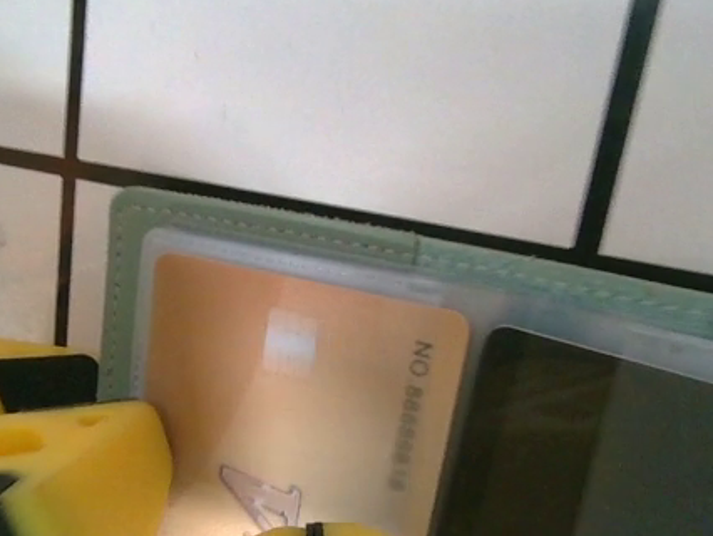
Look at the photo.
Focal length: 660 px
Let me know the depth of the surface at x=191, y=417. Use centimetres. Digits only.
11.8
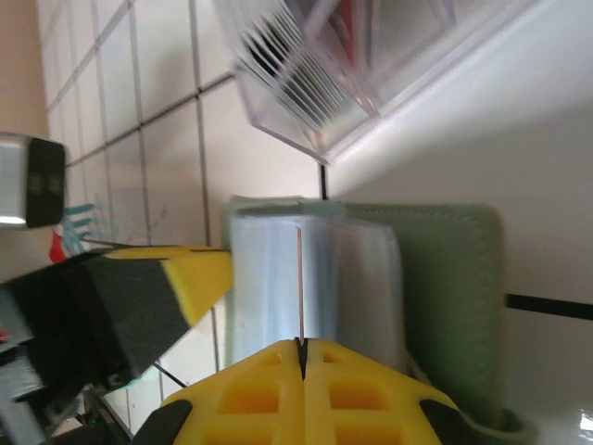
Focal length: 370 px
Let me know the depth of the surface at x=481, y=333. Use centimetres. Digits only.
9.3
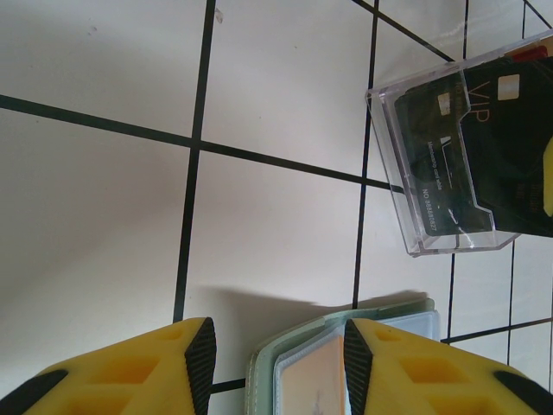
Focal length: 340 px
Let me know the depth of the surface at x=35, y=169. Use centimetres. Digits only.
10.8
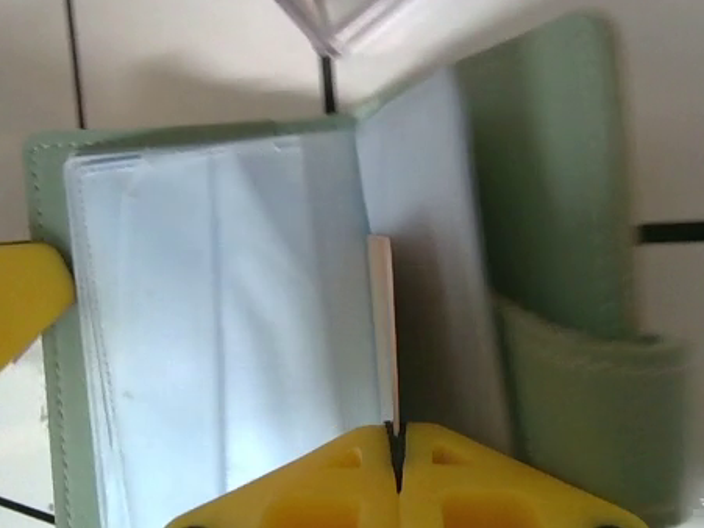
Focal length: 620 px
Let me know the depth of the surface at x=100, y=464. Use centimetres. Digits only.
14.9
